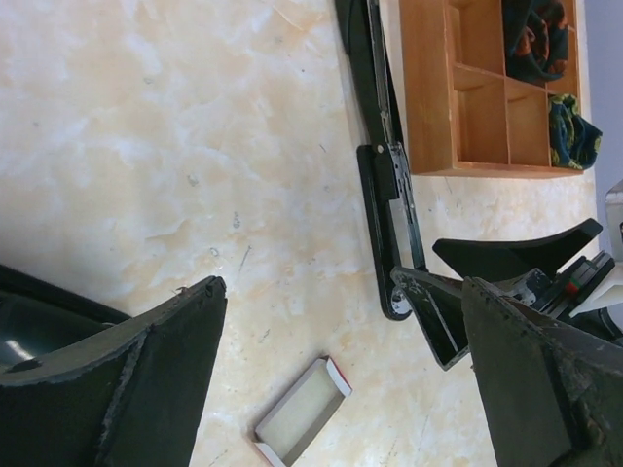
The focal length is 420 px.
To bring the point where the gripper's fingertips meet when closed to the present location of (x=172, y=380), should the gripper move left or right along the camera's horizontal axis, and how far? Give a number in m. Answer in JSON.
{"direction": "left", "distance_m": 0.045}

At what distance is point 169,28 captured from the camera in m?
0.26

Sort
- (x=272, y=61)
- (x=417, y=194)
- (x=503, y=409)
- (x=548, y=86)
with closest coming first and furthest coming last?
(x=503, y=409) < (x=272, y=61) < (x=417, y=194) < (x=548, y=86)

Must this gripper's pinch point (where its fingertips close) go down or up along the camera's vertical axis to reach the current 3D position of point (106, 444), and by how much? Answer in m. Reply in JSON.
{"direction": "down", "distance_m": 0.018}

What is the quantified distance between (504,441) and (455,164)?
268 millimetres

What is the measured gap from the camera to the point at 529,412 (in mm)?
93

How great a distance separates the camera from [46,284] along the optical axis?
0.717 feet

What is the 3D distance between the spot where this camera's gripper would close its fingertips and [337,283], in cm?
18.2

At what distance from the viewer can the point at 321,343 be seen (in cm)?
32.1

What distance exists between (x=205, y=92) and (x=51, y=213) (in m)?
0.11

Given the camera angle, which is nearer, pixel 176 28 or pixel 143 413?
pixel 143 413

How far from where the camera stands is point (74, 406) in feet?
0.22

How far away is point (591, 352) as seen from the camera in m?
0.08

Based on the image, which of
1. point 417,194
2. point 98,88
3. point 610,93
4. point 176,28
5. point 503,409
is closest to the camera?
point 503,409

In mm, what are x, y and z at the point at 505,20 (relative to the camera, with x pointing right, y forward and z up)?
(185, 384, 203)

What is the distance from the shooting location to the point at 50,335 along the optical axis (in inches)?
6.90

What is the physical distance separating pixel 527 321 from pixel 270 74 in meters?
0.25

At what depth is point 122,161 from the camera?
0.802ft

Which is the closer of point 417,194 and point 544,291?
point 544,291

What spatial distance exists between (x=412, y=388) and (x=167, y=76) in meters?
0.32

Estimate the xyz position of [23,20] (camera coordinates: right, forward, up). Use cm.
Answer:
(-14.4, 22.0, 10.7)

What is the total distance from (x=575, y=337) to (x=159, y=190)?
22.8 centimetres

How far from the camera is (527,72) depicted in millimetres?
391

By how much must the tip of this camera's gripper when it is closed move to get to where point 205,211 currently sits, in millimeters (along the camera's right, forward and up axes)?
(-77, 122, 33)

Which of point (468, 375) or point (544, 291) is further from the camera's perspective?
point (468, 375)

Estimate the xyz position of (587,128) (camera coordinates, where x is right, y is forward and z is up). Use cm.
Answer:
(32.6, 46.9, 12.4)

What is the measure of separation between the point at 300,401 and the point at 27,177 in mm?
218
